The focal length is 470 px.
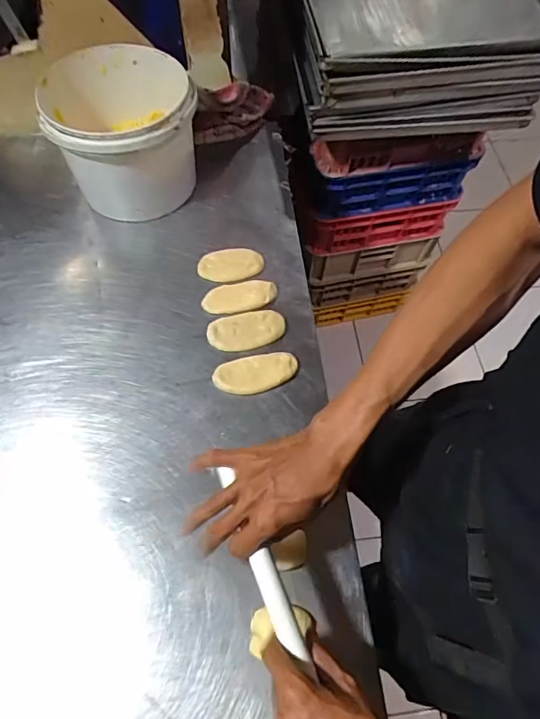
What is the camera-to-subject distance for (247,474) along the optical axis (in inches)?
17.74

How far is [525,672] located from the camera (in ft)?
0.99

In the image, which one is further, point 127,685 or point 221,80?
point 221,80

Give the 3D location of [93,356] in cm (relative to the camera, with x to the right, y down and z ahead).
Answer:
(-25.1, -0.5, 66.3)

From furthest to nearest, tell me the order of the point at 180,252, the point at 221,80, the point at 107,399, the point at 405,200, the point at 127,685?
the point at 405,200 > the point at 221,80 > the point at 180,252 > the point at 107,399 > the point at 127,685

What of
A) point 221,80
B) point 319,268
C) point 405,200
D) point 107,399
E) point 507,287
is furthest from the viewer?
point 319,268

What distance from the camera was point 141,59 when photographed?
699mm

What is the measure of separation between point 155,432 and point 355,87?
0.67 m

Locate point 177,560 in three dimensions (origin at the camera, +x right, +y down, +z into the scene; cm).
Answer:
(-10.8, 23.5, 54.5)

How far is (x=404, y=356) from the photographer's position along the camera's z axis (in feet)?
1.37

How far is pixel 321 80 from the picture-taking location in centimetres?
80.5

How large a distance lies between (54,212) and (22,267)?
117mm

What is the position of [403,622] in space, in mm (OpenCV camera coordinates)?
(139, 273, 485)

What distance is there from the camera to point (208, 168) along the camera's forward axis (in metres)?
0.82

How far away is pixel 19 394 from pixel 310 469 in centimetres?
43.3

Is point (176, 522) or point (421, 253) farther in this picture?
point (421, 253)

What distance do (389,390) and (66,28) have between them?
76.5cm

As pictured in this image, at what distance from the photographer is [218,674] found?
0.49 m

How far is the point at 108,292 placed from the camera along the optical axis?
703 mm

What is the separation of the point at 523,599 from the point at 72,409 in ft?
1.79

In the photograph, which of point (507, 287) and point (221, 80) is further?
point (221, 80)

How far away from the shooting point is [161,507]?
22.42 inches

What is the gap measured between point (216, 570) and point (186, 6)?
2.634ft
